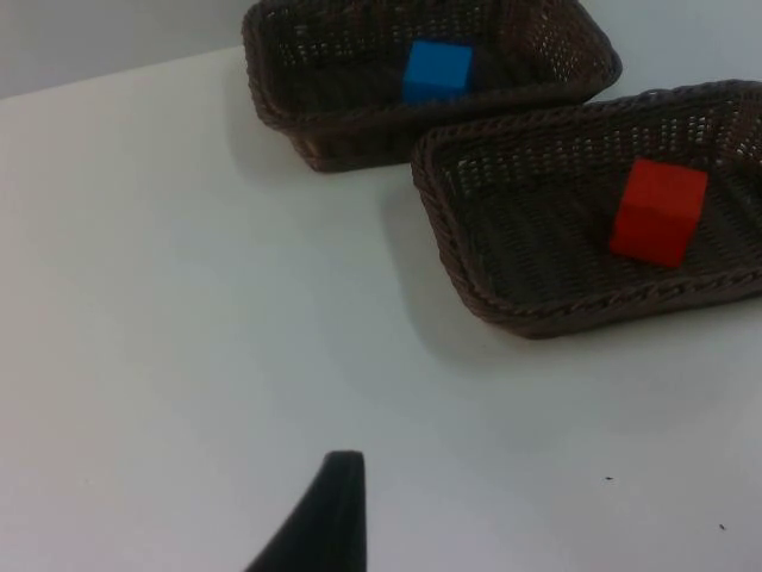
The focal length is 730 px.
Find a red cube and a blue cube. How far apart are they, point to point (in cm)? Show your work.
Red cube: pixel (659, 209), depth ~ 48.1 cm
Blue cube: pixel (438, 68), depth ~ 58.3 cm
Offset in the image plane ~ 18.5 cm
Depth offset = 58.3 - 48.1 = 10.2 cm
Straight-line distance = sqrt(offset in the image plane**2 + depth offset**2) = sqrt(18.5**2 + 10.2**2) = 21.1 cm
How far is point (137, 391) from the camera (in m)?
0.469
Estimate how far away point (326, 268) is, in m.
0.536
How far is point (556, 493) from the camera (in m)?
0.418
